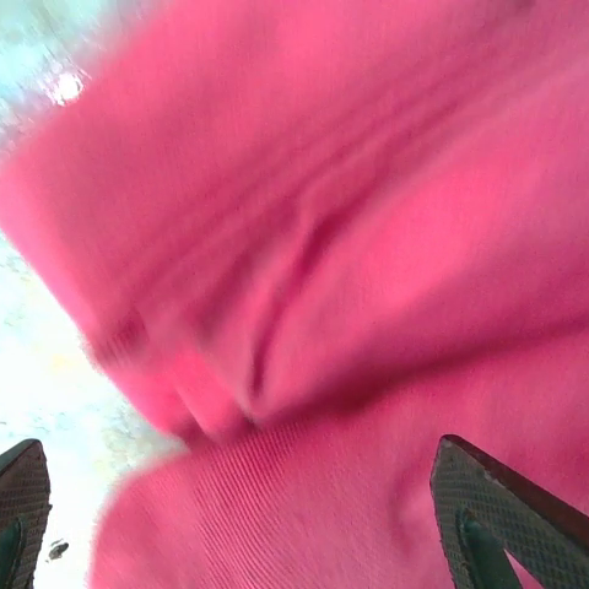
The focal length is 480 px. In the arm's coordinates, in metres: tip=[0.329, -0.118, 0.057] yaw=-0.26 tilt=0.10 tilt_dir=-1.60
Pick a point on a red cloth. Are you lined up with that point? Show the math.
Red cloth: pixel (325, 226)
Where the gripper would land: (235, 320)
Error right in the picture ≈ 0.025 m
Error up in the picture ≈ 0.027 m
Picture right, in the arm's axes = (cos(yaw), sin(yaw)) = (cos(-0.26), sin(-0.26)) = (0.966, -0.257)
Picture up, in the arm's axes = (-sin(yaw), cos(yaw)) = (0.257, 0.966)
Move = error right × picture right + error up × picture up = 0.025 × (0.966, -0.257) + 0.027 × (0.257, 0.966) = (0.031, 0.020) m
Goal = tip + move = (0.329, -0.118) + (0.031, 0.020) = (0.360, -0.098) m
Distance to move = √(0.031² + 0.020²) = 0.037 m
Lined up (within 0.02 m)? 0.037 ≥ 0.02, so no
